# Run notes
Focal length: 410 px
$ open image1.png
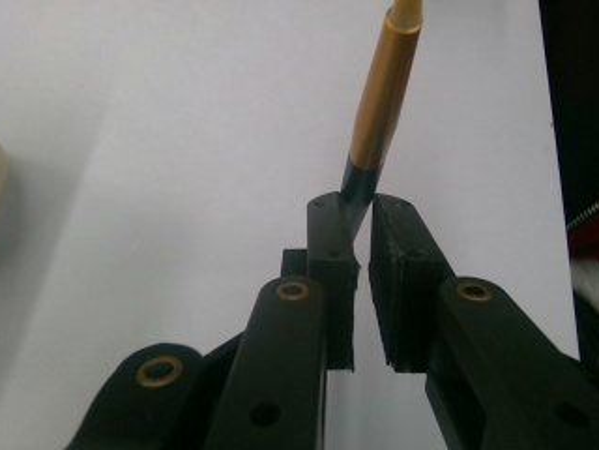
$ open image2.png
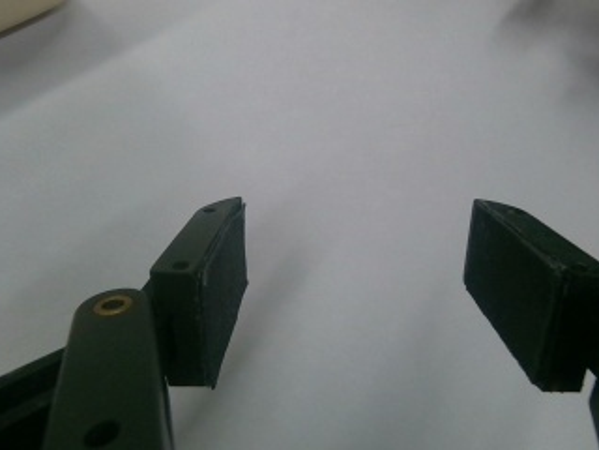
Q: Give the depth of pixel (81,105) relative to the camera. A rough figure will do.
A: ~163 millimeters
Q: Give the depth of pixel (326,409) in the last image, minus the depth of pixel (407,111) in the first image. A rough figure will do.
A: -105 millimeters
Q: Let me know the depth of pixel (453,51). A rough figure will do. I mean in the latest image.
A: ~247 millimeters
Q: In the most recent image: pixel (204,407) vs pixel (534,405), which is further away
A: pixel (534,405)
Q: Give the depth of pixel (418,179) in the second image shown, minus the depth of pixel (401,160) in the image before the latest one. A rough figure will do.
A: -38 millimeters
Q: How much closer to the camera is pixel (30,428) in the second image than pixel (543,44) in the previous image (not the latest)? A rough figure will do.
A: 217 millimeters
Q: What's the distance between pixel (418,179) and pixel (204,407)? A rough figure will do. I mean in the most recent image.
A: ~135 millimeters
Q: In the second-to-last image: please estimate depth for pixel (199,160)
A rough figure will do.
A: ~213 millimeters
